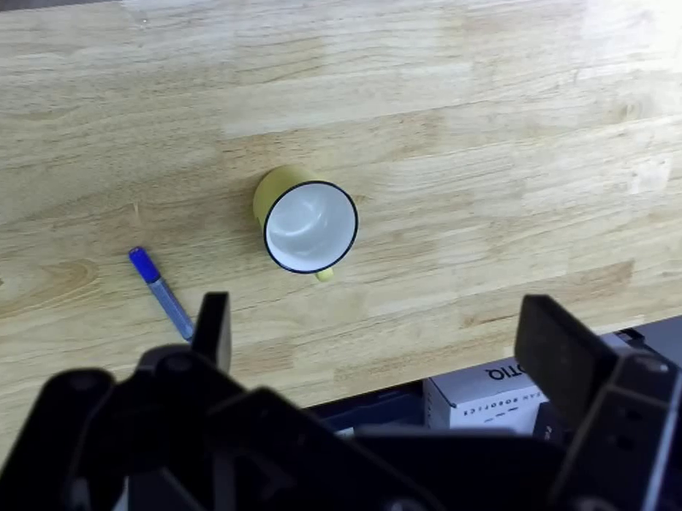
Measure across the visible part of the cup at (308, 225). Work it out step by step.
Physical size ≈ 11.3 cm
Edges: (253, 196), (350, 248)
Size in the image = √((350 − 253)² + (248 − 196)²) = 110 px
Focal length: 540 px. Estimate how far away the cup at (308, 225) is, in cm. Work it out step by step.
Distance from the camera = focal length × physical size / size in the image = 540 × 11.3 / 110 = 55.5 cm
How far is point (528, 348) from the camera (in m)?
0.154
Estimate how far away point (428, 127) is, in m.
0.603
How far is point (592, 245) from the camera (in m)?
0.730
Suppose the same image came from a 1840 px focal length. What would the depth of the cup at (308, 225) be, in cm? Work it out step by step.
Distance from the camera = focal length × physical size / size in the image = 1840 × 11.3 / 110 = 189.0 cm
